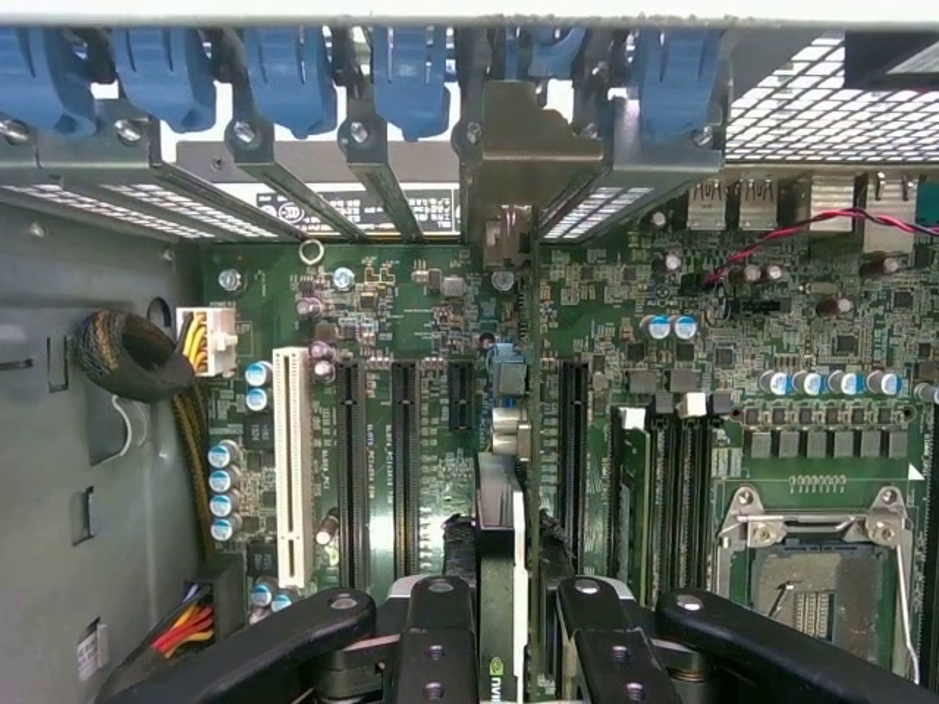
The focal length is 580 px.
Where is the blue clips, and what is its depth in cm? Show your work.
Location: (411, 74)
Opposite edges: (373, 84), (445, 80)
Apparent size = sqrt((445 - 373)**2 + (84 - 80)**2) = 72 px
Physical size ~ 1.1 cm
Depth = focal length * physical size / apparent size = 580 * 1.1 / 72 = 8.9 cm
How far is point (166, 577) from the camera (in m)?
0.197
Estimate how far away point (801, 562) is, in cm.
21.9
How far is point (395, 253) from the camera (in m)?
0.211
